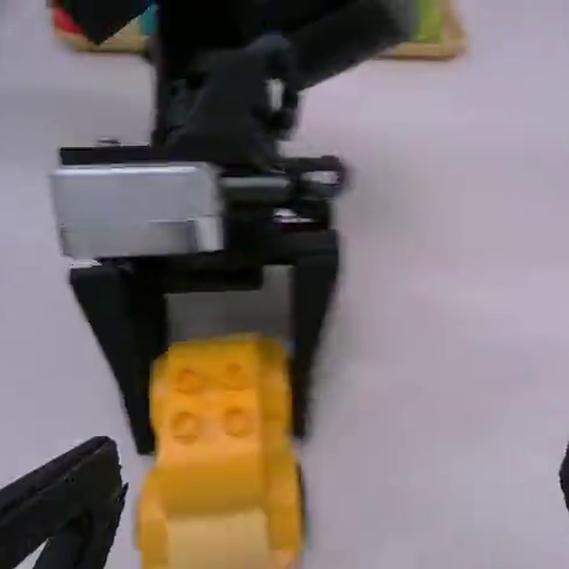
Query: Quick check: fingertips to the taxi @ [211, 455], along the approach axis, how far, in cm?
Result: 4.0
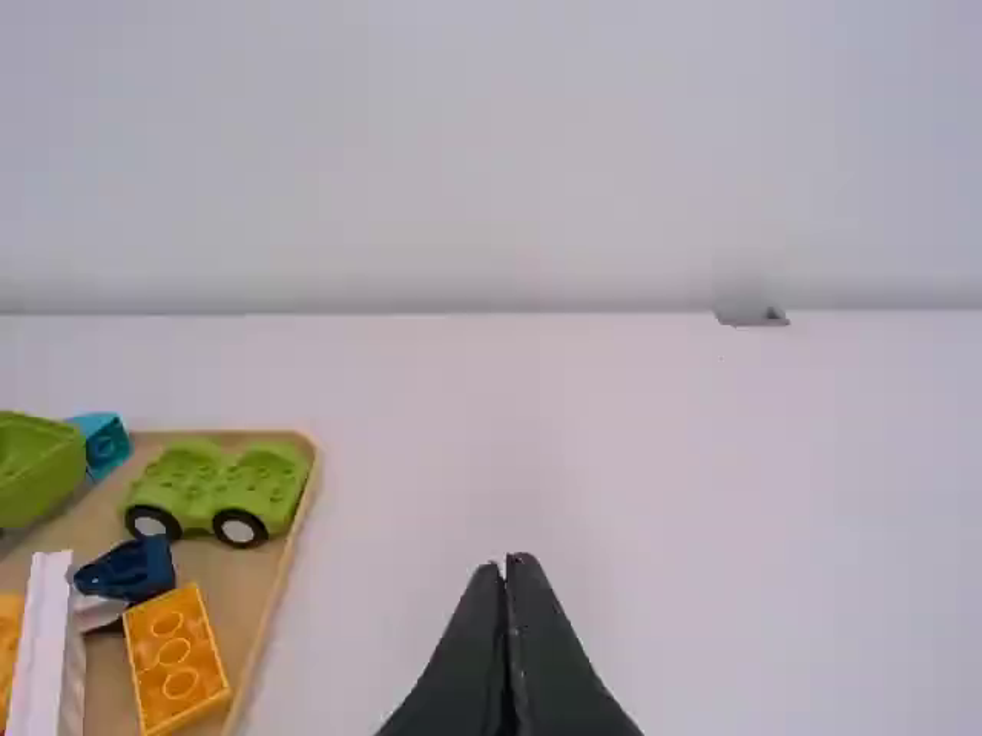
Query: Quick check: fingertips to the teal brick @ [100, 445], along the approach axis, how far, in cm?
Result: 24.0
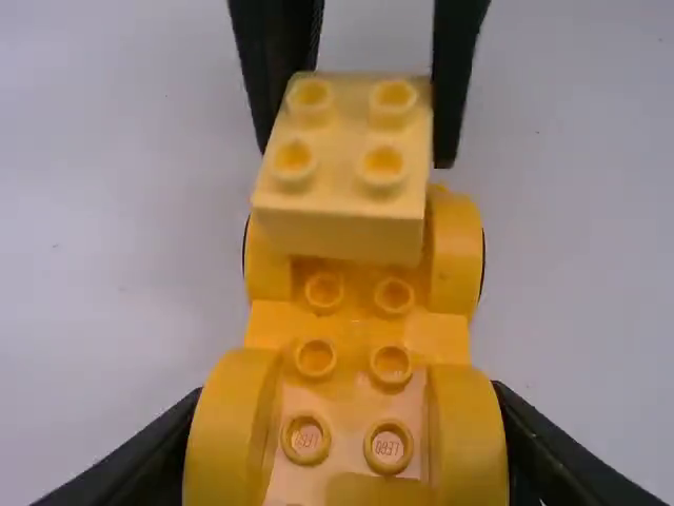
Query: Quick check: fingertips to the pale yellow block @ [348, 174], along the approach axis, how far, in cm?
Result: 0.7
